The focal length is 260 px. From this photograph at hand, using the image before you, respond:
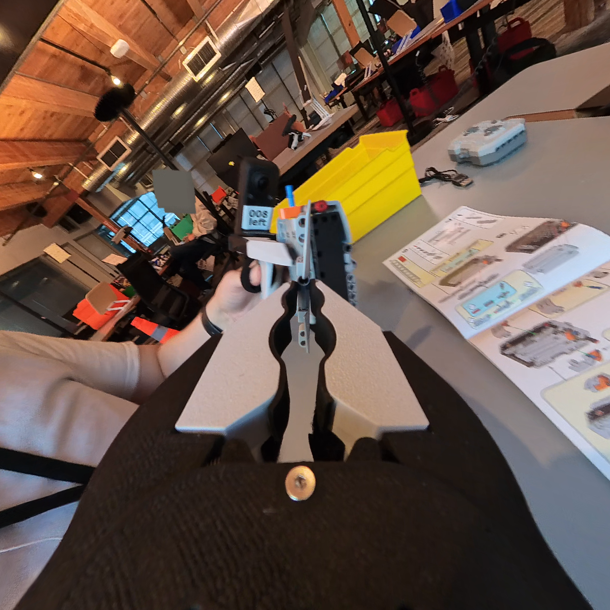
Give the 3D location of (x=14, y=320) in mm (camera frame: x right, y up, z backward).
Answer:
(-4798, -260, -4226)

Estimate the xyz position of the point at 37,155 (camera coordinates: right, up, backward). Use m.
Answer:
(-4.582, 2.570, -4.391)

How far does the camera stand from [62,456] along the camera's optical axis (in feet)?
0.862

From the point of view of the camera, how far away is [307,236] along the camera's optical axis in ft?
0.442

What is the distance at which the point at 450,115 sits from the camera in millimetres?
2535

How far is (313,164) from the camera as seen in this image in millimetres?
1560

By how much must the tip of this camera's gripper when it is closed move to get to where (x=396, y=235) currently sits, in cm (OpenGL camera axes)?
(14.3, 9.4, -24.1)

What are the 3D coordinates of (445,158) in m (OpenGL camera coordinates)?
(0.258, 0.269, -0.471)

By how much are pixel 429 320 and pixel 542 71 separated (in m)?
0.583

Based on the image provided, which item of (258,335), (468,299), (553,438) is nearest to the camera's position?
(258,335)

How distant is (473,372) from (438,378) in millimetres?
152

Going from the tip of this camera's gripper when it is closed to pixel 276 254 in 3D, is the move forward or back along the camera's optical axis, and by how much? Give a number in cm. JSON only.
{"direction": "forward", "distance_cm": 5.0}

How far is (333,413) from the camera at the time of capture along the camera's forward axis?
7.1cm

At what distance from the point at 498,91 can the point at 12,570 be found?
0.949 m

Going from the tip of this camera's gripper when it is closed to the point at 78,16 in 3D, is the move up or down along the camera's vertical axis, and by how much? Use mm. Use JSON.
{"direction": "up", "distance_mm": 3271}

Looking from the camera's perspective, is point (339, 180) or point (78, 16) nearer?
point (339, 180)

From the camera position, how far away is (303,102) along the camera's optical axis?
1.819 meters

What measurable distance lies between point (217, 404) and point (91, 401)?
1.172ft

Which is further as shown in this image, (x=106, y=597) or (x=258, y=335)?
(x=258, y=335)

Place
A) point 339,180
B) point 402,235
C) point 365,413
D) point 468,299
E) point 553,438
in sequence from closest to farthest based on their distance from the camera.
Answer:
point 365,413 < point 553,438 < point 468,299 < point 402,235 < point 339,180

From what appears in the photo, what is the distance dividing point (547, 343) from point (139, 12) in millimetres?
6498

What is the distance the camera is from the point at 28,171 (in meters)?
4.757

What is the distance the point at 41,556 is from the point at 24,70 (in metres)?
5.720

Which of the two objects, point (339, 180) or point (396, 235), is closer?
point (396, 235)

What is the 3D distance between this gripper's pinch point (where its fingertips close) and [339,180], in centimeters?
51.0

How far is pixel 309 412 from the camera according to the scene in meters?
0.266

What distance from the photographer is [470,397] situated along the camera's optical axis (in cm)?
18.6
